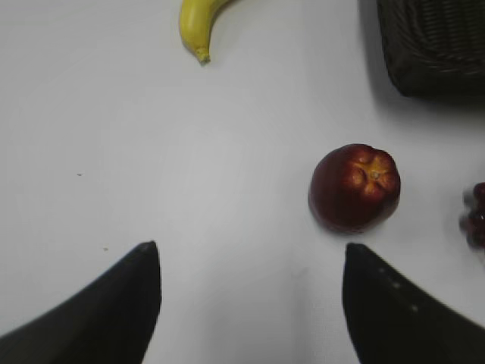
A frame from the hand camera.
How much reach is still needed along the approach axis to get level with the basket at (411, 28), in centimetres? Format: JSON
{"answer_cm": 21.1}
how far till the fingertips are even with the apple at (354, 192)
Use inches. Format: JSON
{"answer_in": 6.3}
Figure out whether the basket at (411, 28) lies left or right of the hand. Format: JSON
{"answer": "right"}
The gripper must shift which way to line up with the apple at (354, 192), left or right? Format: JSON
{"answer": "right"}
